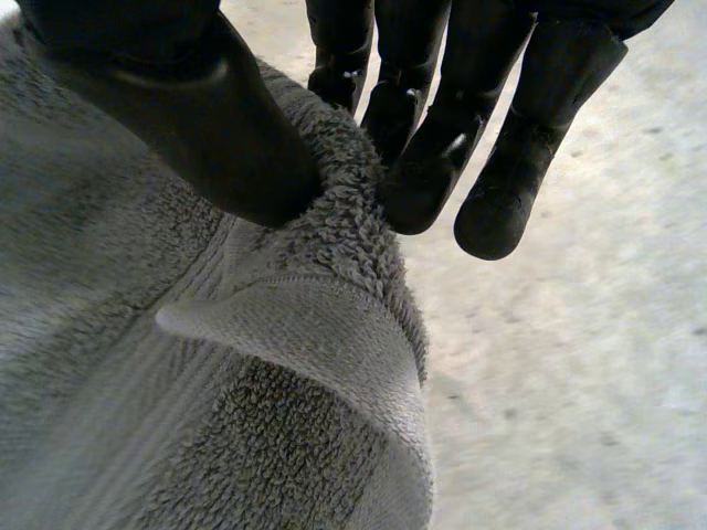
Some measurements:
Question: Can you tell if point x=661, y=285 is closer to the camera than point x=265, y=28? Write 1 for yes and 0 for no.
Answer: 1

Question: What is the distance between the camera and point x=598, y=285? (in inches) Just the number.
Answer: 21.1

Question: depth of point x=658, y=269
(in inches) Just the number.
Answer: 21.2

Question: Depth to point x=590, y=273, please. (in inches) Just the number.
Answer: 21.3

